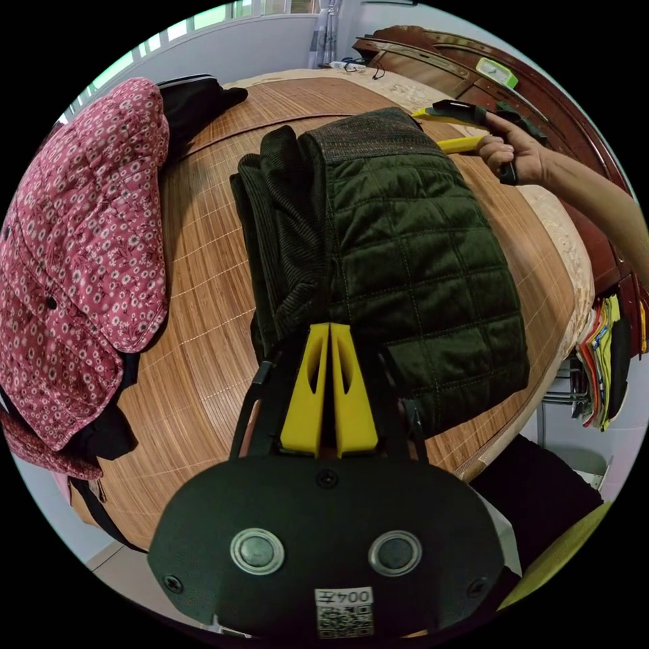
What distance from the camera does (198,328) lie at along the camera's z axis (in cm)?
21.0

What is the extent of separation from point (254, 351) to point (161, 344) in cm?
14.4

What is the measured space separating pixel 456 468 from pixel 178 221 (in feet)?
1.953

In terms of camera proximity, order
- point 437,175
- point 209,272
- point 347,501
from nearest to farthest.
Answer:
point 347,501 < point 437,175 < point 209,272

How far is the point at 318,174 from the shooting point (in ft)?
0.592

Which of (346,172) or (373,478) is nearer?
(373,478)

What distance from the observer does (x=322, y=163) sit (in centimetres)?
17.8

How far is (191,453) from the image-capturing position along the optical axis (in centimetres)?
18.3

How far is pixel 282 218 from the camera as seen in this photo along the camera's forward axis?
16.9 cm

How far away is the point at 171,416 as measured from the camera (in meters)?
0.189

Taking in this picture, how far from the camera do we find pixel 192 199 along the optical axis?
0.785 feet

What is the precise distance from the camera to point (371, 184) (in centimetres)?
16.8

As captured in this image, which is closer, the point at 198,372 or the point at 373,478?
the point at 373,478

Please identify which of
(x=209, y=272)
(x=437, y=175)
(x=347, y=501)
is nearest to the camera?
(x=347, y=501)

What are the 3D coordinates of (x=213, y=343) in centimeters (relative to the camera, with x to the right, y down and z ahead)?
(-13.9, 1.4, 21.0)

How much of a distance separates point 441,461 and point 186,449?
0.351 metres

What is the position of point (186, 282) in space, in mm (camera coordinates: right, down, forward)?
(-197, -68, 218)

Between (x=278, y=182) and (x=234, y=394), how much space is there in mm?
244

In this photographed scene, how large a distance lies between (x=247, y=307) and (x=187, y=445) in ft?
0.671

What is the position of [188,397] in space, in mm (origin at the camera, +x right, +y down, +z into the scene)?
(-175, 84, 195)

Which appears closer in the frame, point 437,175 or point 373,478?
point 373,478

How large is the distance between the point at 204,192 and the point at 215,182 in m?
0.028

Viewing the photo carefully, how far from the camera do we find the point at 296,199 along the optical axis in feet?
0.562
